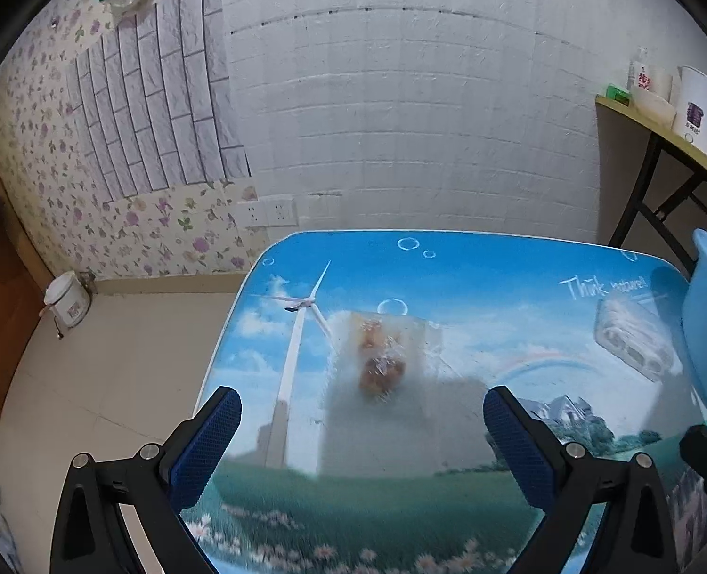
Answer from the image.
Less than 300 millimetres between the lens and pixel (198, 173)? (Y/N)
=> N
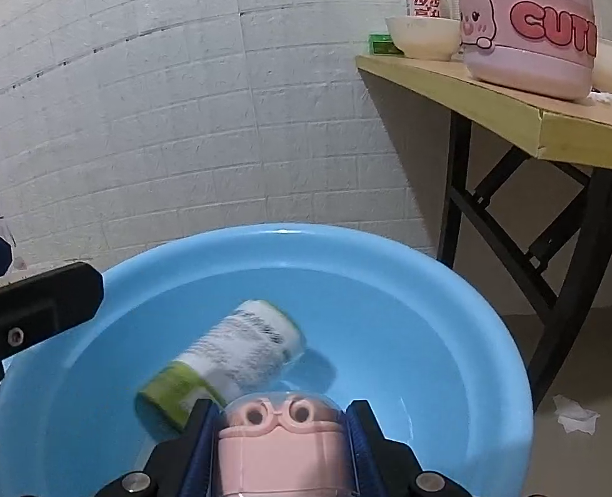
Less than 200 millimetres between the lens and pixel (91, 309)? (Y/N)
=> Y
